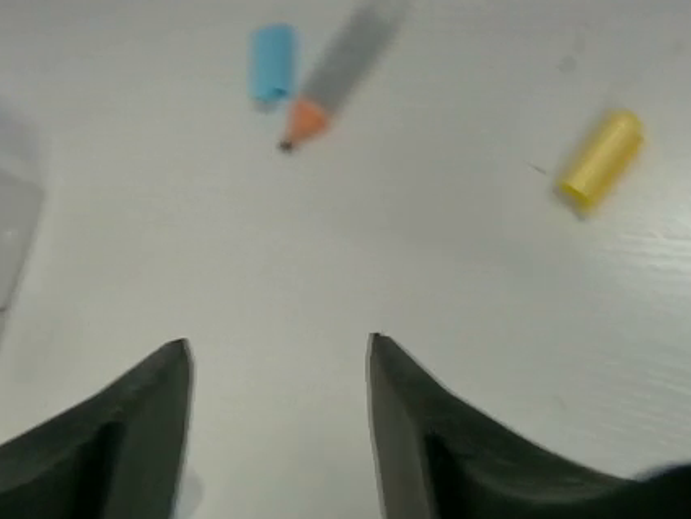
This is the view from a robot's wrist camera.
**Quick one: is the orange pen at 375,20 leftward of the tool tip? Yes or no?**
no

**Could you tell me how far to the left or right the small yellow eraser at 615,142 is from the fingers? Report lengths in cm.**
13.6 cm right

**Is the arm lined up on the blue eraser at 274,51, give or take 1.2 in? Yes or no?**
no

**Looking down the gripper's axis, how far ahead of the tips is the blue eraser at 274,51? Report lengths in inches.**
~9.5 in

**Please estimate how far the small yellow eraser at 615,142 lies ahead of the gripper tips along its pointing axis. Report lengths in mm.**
~130 mm

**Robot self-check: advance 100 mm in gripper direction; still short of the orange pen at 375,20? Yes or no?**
yes

